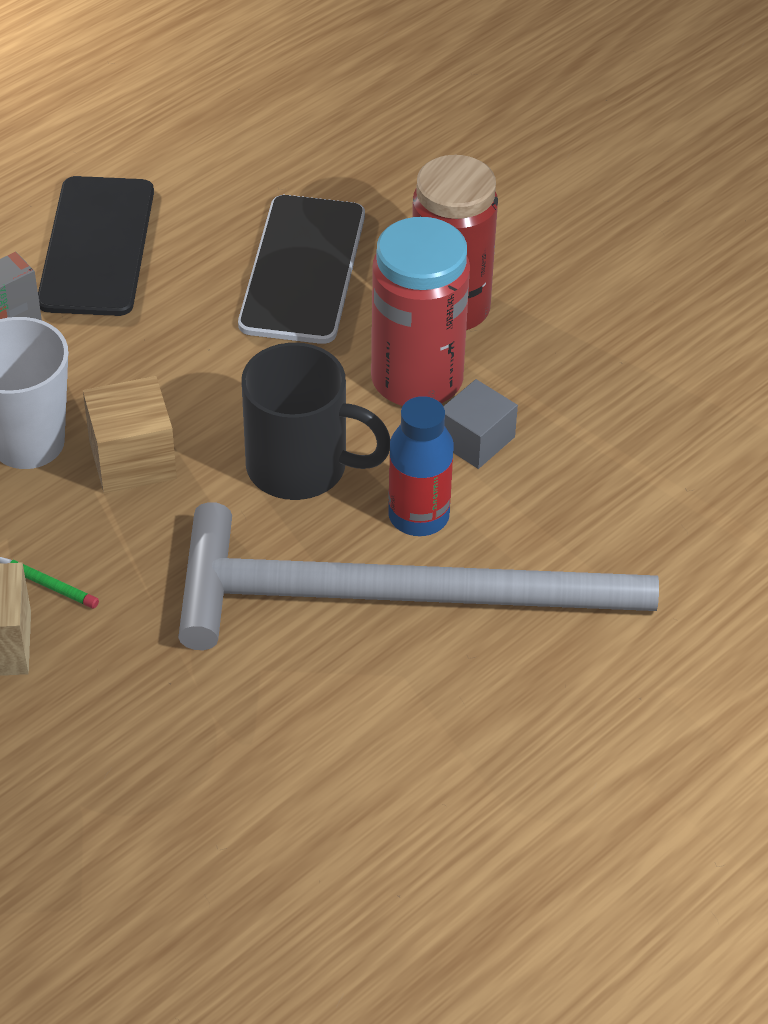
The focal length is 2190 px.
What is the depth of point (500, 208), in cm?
178.5
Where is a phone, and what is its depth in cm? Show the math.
Pixel: (96, 246)
Opposite edges: (50, 237), (142, 254)
Size in the image = √((142 − 50)² + (254 − 237)²) = 94 px
Actual size ≈ 7.7 cm
Distance = focal length × actual size / size in the image = 2190 × 7.7 / 94 = 179.4 cm
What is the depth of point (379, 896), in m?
1.365
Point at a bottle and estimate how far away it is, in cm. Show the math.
Pixel: (420, 469)
Opposite edges: (389, 464), (451, 467)
Size in the image = √((451 − 389)² + (467 − 464)²) = 62 px
Actual size ≈ 4.3 cm
Distance = focal length × actual size / size in the image = 2190 × 4.3 / 62 = 151.9 cm
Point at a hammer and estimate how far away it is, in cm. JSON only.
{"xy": [379, 582], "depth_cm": 149.9}
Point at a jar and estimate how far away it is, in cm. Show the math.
Pixel: (419, 310)
Opposite edges: (372, 310), (466, 312)
Size in the image = √((466 − 372)² + (312 − 310)²) = 94 px
Actual size ≈ 6.8 cm
Distance = focal length × actual size / size in the image = 2190 × 6.8 / 94 = 158.4 cm
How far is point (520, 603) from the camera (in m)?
1.504
